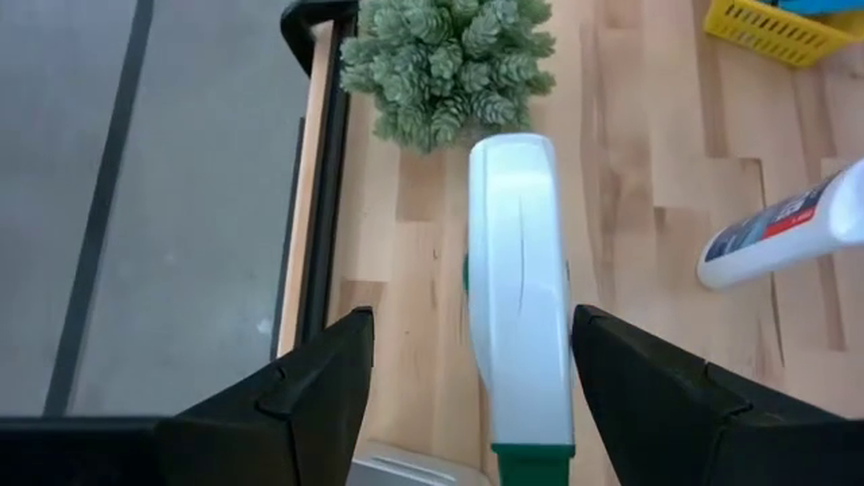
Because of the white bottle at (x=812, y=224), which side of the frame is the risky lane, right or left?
right

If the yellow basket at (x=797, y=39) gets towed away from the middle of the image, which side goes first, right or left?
right

